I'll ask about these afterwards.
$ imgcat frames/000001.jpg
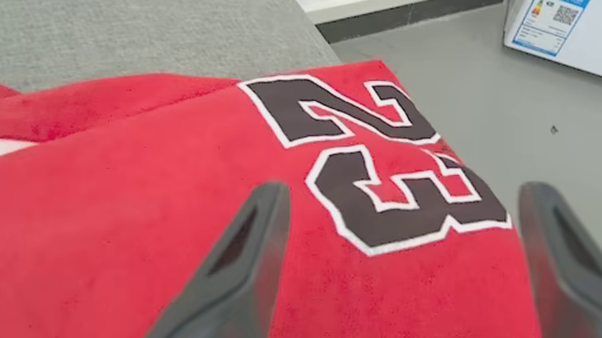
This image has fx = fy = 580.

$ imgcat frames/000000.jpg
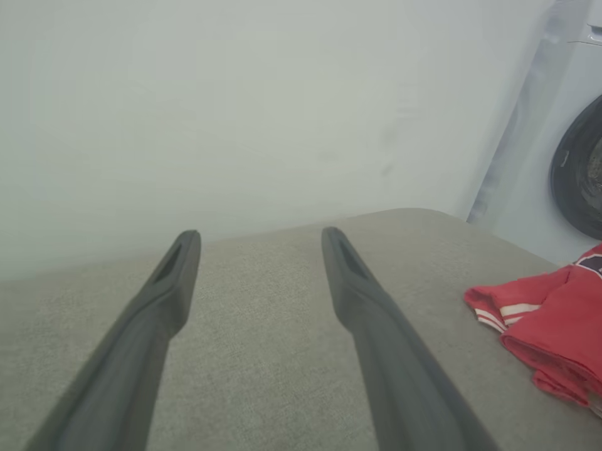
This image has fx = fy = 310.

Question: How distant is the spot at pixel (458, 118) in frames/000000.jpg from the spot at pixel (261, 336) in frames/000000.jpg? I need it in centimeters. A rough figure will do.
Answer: 84 centimeters

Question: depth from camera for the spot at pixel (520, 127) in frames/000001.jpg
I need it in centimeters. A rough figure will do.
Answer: 85 centimeters

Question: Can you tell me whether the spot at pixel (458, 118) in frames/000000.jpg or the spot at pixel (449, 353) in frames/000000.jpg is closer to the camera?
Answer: The spot at pixel (449, 353) in frames/000000.jpg

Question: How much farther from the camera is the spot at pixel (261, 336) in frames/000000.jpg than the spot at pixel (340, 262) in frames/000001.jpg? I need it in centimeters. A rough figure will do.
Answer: 9 centimeters

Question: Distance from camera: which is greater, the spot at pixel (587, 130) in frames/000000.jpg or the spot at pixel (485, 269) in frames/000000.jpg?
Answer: The spot at pixel (587, 130) in frames/000000.jpg

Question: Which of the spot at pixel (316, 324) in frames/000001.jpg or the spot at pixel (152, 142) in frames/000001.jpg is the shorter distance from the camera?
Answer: The spot at pixel (316, 324) in frames/000001.jpg

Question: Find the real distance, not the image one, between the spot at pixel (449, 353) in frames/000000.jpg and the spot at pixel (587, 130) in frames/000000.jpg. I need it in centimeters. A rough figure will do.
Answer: 90 centimeters

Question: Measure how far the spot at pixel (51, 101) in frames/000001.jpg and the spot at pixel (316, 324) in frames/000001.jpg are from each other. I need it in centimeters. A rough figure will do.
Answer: 13 centimeters

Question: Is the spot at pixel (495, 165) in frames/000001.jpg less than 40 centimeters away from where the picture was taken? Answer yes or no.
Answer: No

